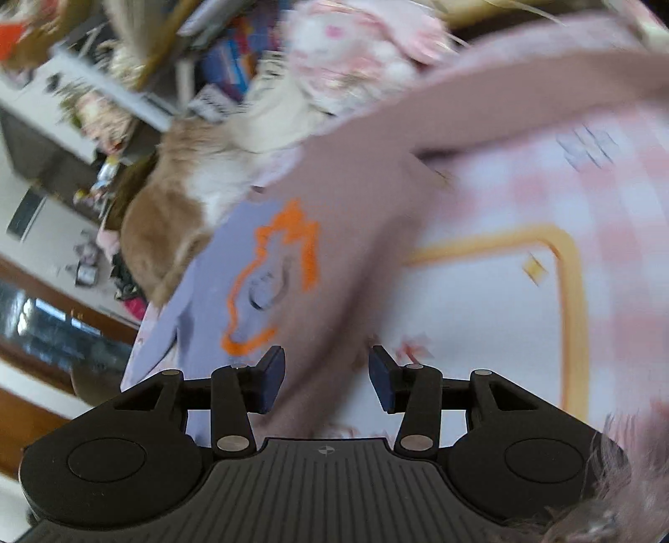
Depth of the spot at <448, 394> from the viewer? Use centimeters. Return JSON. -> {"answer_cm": 8.1}
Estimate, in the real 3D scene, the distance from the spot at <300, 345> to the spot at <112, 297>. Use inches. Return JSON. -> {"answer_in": 114.6}
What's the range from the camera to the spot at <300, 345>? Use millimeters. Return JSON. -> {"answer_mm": 232}
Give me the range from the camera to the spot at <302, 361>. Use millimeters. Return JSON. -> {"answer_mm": 223}
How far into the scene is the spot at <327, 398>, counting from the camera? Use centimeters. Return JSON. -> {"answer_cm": 19.8}
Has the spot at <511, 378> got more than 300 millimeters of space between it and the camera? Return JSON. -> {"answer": false}
